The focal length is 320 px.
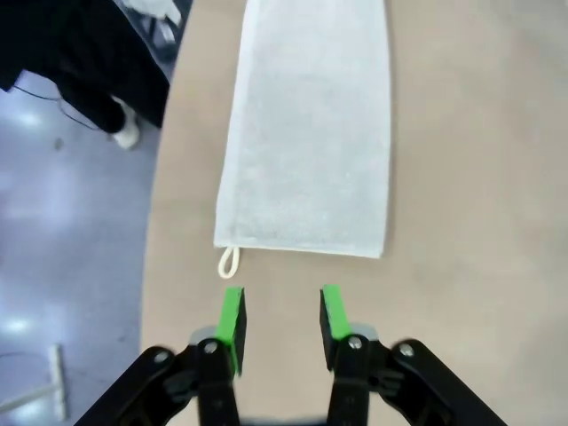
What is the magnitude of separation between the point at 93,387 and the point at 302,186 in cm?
171.3

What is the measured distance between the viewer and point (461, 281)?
29.7 cm

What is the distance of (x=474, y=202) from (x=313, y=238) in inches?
7.00

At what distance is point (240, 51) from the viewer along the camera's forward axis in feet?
1.167

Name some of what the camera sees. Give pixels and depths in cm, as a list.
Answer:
- towel (306,134): 33.6 cm

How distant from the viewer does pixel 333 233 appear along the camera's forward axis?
32.4 centimetres

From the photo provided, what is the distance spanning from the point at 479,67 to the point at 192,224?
389 millimetres

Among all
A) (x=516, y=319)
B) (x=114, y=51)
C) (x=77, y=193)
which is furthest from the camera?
(x=77, y=193)

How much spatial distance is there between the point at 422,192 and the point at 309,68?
18.5 centimetres

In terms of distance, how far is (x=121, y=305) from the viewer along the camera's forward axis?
1.336m

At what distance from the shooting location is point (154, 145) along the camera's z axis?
1.365m

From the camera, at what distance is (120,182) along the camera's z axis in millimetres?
1383

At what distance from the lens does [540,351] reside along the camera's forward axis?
269 millimetres

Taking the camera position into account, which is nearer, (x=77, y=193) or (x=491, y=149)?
(x=491, y=149)

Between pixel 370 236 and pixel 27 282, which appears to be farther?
pixel 27 282

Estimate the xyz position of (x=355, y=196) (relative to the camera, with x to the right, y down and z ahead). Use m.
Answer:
(0.074, -0.023, 0.323)

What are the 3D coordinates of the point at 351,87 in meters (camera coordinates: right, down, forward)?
(0.075, -0.145, 0.330)

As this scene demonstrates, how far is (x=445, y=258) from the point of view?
0.302 m
